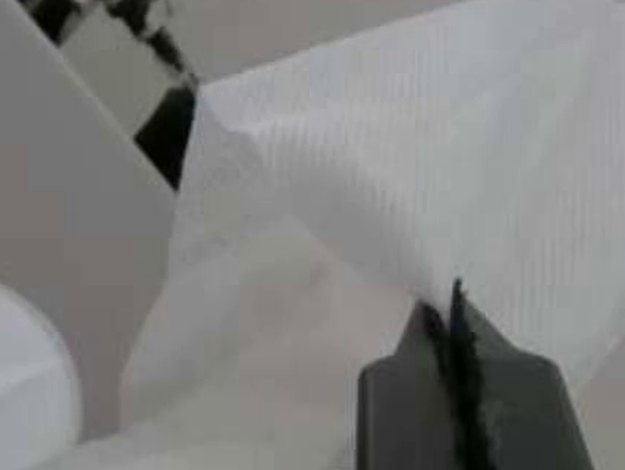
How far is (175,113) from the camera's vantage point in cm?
145.7

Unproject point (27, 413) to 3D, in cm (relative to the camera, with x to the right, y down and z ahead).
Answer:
(-10.8, 5.2, 28.1)

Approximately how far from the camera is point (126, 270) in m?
1.199

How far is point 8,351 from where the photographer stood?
289mm

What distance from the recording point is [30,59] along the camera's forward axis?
986 mm

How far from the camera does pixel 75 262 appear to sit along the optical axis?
1.147 m

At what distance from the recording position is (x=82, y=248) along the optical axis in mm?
1141

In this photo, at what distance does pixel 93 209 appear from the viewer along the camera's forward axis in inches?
44.22

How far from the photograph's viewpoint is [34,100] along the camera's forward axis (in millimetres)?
1015

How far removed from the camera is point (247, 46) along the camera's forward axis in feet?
5.749

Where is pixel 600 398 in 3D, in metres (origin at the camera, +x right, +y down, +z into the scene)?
(0.436, 0.184, 1.031)
